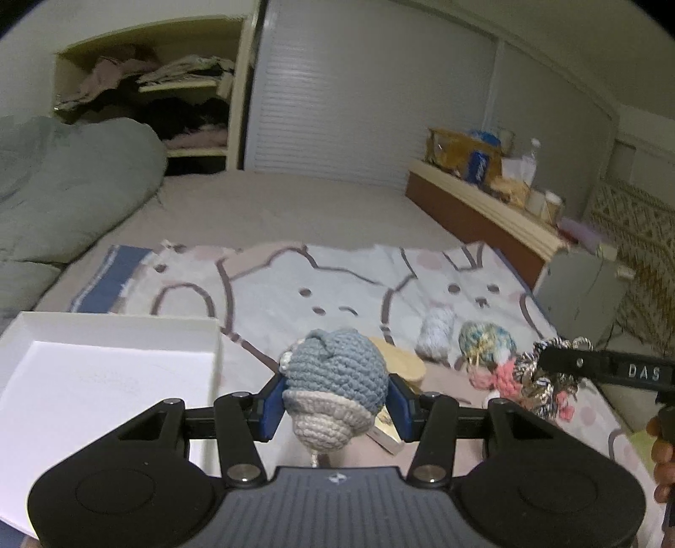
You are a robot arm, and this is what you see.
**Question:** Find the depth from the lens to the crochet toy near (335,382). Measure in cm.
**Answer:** 12.7 centimetres.

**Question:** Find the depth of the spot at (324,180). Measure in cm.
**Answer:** 107.4 centimetres.

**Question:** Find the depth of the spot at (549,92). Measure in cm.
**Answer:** 92.1 centimetres.

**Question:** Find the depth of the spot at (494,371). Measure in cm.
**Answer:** 37.4 centimetres.

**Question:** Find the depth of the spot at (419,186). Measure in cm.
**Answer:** 99.5 centimetres.

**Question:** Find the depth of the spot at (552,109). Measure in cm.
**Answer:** 96.6 centimetres.

